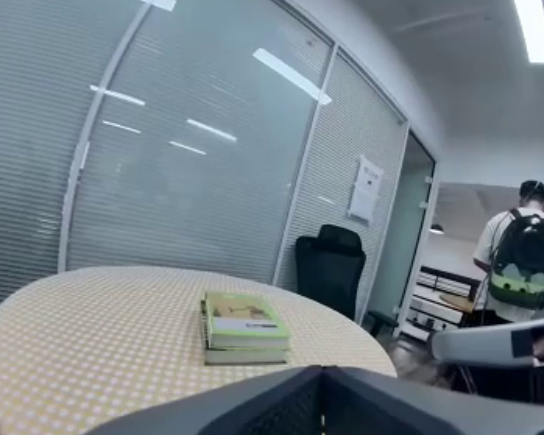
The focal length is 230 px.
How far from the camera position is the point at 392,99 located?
1.818m

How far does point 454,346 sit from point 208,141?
3.940ft

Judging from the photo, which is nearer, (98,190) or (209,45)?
(98,190)

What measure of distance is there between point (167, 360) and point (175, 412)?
1.266 feet

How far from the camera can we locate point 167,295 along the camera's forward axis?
0.670 metres

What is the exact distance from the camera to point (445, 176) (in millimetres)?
2455

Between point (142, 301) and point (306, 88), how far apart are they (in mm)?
1419

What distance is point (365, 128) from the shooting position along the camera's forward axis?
171.8 cm

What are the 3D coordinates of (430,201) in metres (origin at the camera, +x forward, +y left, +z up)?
(2.485, -1.919, 0.242)

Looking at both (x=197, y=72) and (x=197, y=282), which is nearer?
(x=197, y=282)

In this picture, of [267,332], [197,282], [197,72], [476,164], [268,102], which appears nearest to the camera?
[267,332]

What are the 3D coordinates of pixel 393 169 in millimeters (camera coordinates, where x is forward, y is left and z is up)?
(1978, -1095, 472)

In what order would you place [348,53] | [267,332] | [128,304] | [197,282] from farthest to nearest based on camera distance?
[348,53] > [197,282] > [128,304] > [267,332]

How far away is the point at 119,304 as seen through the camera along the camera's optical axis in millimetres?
529

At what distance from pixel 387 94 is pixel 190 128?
1.637 meters

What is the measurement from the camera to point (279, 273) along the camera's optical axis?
1.416 metres

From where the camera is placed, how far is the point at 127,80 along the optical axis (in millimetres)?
913

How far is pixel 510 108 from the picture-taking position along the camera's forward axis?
6.191ft

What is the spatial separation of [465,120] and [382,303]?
2.631 m

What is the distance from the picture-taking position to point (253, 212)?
51.27 inches

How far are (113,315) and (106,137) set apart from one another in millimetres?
773

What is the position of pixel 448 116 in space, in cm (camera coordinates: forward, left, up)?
(253.4, -226.2, 144.5)
